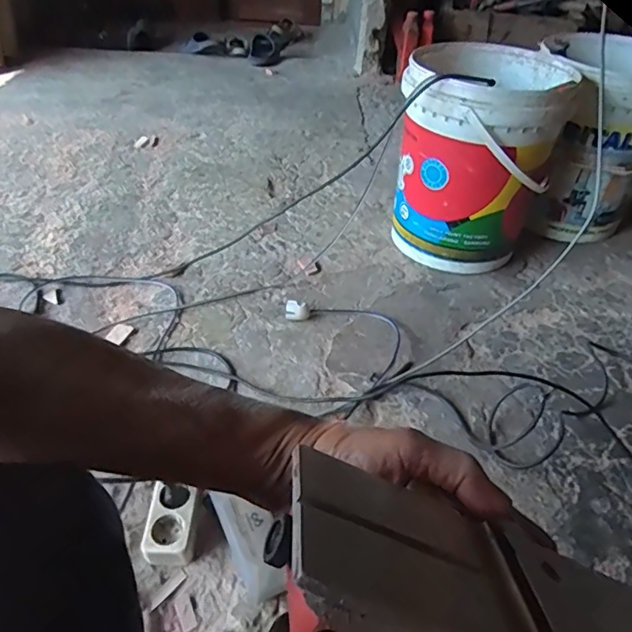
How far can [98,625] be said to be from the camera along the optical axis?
0.264 metres

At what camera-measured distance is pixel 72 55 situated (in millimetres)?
2004

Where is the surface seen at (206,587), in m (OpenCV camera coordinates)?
(-0.130, 0.322, 0.635)

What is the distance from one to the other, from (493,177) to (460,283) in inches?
8.77

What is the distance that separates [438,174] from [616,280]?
0.452 m

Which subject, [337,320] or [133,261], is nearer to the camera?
[337,320]

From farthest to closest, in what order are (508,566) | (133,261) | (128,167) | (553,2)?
(553,2)
(128,167)
(133,261)
(508,566)

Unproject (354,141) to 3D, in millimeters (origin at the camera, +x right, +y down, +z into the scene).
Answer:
(115, -517, 1587)

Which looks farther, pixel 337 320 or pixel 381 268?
pixel 381 268

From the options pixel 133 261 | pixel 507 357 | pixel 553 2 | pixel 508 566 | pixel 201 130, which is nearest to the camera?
pixel 508 566

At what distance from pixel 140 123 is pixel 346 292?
3.294 ft

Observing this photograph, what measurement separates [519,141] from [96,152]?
1.122 m

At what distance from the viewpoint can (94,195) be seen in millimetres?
1329

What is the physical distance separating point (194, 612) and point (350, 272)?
0.688 m

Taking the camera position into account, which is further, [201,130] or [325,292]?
[201,130]

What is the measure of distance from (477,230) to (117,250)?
757 millimetres

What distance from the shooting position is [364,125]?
5.505ft

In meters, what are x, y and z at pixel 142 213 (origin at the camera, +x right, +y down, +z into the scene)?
(-0.414, -0.245, 1.278)

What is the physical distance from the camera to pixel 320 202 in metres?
1.331

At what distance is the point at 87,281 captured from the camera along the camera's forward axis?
1.083 metres

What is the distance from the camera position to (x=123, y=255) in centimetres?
115.7

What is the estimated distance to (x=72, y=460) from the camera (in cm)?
27.0

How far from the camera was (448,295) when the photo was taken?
41.22 inches
